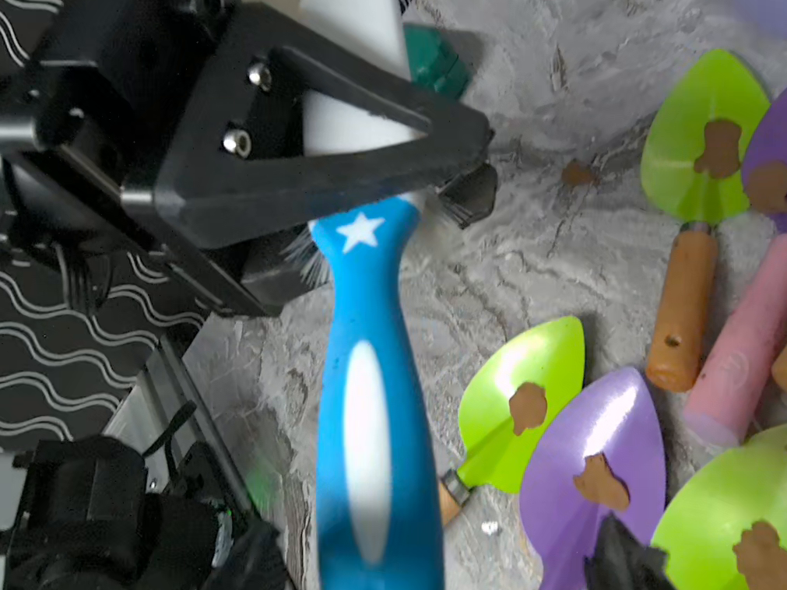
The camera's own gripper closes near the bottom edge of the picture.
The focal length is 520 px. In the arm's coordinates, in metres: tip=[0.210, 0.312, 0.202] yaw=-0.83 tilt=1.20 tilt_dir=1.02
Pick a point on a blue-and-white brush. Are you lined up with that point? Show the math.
Blue-and-white brush: at (372, 414)
Where the gripper would land if it went straight down: (463, 557)
Offset right in the picture ≈ -0.009 m
Offset up in the picture ≈ 0.022 m
Picture right, in the arm's axes = (cos(yaw), sin(yaw)) = (cos(-0.83), sin(-0.83)) = (0.675, -0.738)
Picture up, in the arm's axes = (-sin(yaw), cos(yaw)) = (0.738, 0.675)
Move = offset right × picture right + offset up × picture up = -0.009 × (0.675, -0.738) + 0.022 × (0.738, 0.675) = (0.010, 0.021) m
Goal = tip + move = (0.210, 0.312) + (0.010, 0.021) = (0.220, 0.333) m
Distance to move = √(0.010² + 0.021²) = 0.023 m
Lined up (within 0.02 m)? 0.023 ≥ 0.02, so no
